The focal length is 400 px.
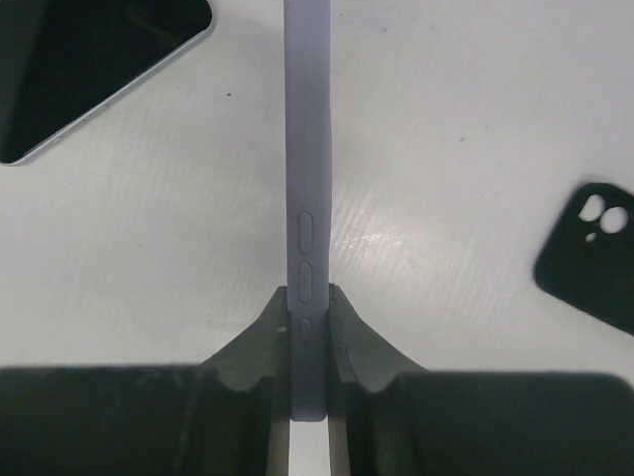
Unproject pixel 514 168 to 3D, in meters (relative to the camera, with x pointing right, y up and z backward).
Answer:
(0.120, 0.042, -0.247)

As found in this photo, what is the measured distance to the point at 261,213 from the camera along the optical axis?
23.8 cm

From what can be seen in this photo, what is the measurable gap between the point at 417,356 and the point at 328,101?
0.642 ft

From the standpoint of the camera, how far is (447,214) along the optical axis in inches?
9.69

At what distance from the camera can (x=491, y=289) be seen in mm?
253

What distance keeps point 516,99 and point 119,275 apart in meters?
0.26

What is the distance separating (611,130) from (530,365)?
0.510 ft

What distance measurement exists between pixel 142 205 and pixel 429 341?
19.3cm

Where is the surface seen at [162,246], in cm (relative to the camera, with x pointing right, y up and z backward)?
(-9.0, -0.5, -23.5)

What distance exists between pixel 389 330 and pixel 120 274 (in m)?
0.17

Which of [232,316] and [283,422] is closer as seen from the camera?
[283,422]

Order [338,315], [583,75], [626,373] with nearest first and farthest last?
[338,315] → [583,75] → [626,373]

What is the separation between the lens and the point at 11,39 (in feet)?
0.70

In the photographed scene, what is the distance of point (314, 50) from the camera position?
3.99 inches

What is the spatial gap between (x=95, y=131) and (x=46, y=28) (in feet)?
0.18

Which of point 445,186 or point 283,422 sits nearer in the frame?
point 283,422

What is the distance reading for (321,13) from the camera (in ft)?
0.33

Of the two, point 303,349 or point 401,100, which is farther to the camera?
point 401,100

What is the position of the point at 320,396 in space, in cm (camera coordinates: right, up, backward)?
(0.1, -4.5, -11.3)

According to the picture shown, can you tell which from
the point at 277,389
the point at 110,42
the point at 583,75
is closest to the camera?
the point at 277,389

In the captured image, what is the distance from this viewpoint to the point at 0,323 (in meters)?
0.23

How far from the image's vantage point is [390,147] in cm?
23.9

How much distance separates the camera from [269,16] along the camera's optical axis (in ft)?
0.74
